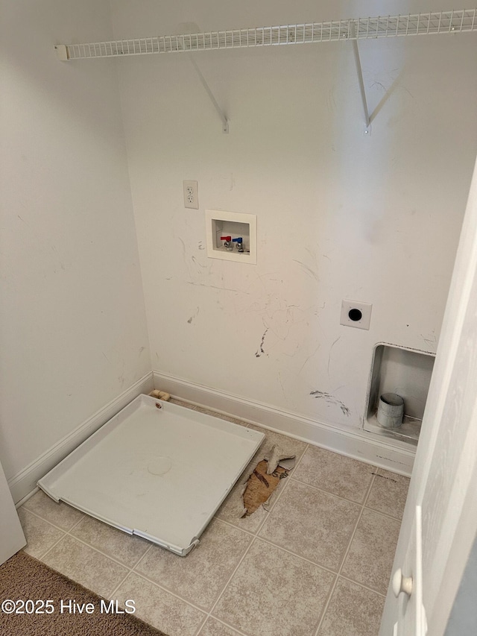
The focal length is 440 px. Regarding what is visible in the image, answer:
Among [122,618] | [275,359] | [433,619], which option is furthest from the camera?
[275,359]

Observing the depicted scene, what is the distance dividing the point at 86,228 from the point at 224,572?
1.46 m

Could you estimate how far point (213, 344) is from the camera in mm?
2213

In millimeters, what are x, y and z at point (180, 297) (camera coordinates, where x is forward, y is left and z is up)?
(2189, 289, 101)

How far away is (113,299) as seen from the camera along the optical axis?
82.8 inches

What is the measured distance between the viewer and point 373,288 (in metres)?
1.69

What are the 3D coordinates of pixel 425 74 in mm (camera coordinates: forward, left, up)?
(1348, -575, 748)

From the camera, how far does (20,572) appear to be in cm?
154

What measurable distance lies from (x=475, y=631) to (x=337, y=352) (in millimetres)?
1486

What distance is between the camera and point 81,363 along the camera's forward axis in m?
2.00

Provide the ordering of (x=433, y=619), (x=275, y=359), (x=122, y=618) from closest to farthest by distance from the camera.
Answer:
(x=433, y=619)
(x=122, y=618)
(x=275, y=359)

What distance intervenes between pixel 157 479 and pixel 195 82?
64.4 inches

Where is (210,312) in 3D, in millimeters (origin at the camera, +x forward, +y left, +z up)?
(2137, 136, 29)

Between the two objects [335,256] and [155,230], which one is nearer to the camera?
[335,256]

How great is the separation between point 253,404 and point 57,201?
1.29m

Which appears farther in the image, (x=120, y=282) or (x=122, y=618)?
(x=120, y=282)

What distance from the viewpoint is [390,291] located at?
1.66 m

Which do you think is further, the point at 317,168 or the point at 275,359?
the point at 275,359

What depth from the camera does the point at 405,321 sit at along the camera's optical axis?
1673 millimetres

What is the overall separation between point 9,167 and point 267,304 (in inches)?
44.3

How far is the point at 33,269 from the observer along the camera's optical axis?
5.55 feet

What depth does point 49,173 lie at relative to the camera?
1.68 meters

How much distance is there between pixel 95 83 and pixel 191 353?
4.27 feet
